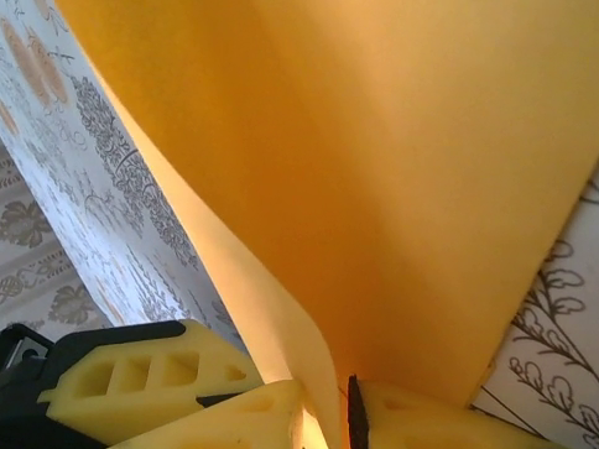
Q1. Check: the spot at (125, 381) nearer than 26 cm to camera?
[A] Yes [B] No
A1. [A]

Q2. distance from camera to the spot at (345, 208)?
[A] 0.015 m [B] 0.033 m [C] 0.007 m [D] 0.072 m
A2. [D]

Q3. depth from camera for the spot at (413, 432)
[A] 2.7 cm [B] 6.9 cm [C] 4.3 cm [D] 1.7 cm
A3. [B]

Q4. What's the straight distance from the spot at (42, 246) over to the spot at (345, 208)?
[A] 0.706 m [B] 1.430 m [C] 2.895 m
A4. [A]

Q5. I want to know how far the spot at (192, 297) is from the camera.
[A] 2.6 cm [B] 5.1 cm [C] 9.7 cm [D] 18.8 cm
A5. [D]

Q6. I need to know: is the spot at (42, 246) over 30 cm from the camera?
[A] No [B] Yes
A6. [B]

